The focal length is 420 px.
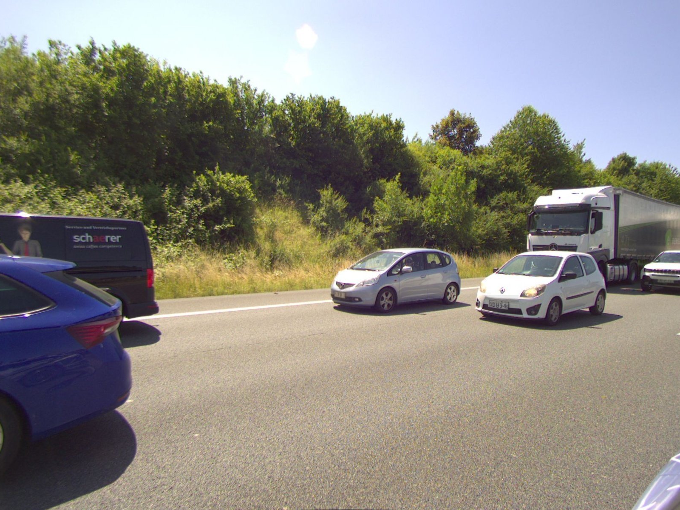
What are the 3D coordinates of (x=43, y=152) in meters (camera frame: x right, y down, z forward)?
(-12.14, -4.01, 17.38)

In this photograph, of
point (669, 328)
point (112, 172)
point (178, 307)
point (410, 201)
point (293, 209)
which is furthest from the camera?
point (410, 201)

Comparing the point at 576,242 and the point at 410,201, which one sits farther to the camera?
the point at 410,201

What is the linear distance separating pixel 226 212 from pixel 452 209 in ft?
48.1

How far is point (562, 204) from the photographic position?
1640cm

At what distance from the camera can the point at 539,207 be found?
17.2 meters

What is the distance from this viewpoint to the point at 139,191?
1830cm

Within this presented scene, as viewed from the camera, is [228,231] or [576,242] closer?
[576,242]

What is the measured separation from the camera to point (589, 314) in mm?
9723

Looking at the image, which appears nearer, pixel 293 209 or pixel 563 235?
pixel 563 235

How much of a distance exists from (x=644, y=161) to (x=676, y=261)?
233 feet

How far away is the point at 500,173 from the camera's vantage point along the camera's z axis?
36.1 metres

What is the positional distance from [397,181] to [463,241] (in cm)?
584

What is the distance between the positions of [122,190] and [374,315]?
47.7ft

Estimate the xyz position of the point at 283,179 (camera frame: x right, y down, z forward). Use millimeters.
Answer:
(-3521, -4523, 26108)

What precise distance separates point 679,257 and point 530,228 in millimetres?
5591

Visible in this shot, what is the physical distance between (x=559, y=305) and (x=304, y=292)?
7.76m

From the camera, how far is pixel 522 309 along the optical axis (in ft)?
27.8

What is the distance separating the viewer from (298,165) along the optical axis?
27.7m

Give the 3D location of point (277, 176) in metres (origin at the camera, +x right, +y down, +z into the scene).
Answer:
(-3.96, -4.80, 26.83)

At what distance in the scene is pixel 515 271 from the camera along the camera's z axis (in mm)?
9118

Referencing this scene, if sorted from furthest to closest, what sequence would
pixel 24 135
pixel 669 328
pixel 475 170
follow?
pixel 475 170 → pixel 24 135 → pixel 669 328

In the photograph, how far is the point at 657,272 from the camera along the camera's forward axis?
15.1 meters
